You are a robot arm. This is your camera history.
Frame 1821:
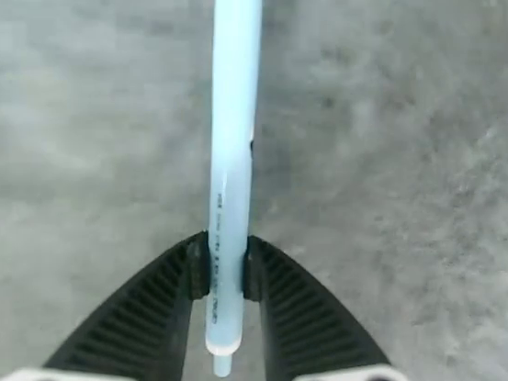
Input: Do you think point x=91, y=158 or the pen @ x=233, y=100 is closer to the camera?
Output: the pen @ x=233, y=100
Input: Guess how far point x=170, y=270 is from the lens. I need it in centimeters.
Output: around 11.0 cm
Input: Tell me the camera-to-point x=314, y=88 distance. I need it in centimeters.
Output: around 13.4 cm
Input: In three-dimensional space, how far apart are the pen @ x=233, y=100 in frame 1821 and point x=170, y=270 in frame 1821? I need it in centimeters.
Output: around 4.8 cm
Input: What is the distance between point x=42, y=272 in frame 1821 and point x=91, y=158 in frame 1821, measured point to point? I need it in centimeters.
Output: around 4.9 cm
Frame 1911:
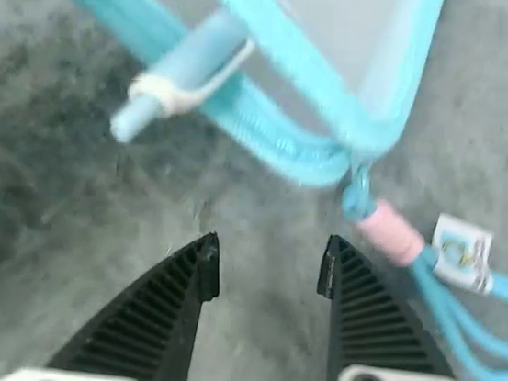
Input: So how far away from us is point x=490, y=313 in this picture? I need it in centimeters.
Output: around 19.4 cm
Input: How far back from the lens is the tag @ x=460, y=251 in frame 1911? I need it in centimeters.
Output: around 19.6 cm
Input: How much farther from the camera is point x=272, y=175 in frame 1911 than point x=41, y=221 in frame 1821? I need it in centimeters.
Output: 3.7 cm
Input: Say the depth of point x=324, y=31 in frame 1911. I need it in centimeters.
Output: around 19.4 cm
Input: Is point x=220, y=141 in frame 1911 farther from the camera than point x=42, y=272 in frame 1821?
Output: yes
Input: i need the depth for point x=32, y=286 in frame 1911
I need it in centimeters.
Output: around 16.1 cm
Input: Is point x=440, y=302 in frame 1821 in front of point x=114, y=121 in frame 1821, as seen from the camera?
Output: no
